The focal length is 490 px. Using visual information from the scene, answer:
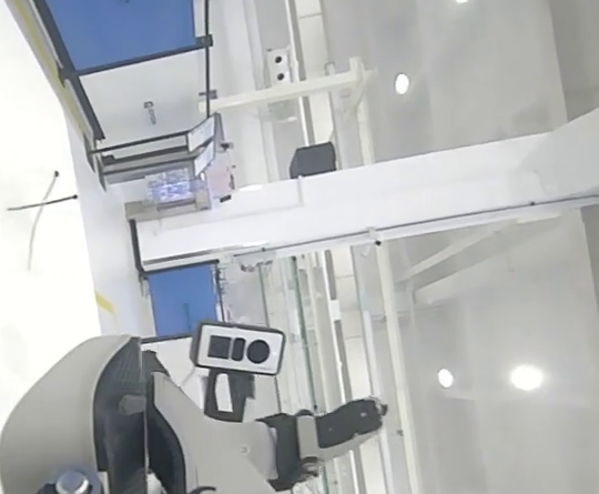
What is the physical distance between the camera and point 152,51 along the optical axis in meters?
2.631

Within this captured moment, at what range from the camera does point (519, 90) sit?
4.129 metres

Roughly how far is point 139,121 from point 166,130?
7.99 inches

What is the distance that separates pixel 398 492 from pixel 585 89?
325.2 centimetres

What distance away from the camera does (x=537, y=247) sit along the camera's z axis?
4109 mm

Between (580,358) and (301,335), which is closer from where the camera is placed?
(580,358)

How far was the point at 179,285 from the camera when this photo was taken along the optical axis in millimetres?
3690

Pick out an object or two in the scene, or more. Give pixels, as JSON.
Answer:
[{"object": "zip tie", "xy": [53, 199]}]

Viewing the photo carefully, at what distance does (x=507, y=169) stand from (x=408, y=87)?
1.522 metres

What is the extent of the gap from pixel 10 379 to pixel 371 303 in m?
4.569

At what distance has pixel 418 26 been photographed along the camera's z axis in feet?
15.707

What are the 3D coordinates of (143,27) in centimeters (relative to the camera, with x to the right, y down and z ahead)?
(-75.7, -101.0, 247.7)

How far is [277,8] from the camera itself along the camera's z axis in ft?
16.509

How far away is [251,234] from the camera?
138.88 inches

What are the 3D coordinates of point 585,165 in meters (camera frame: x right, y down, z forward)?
(1.426, -0.357, 3.490)

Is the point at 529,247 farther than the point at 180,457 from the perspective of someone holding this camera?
Yes

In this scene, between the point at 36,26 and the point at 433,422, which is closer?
the point at 36,26

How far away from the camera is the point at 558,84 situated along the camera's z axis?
13.112 ft
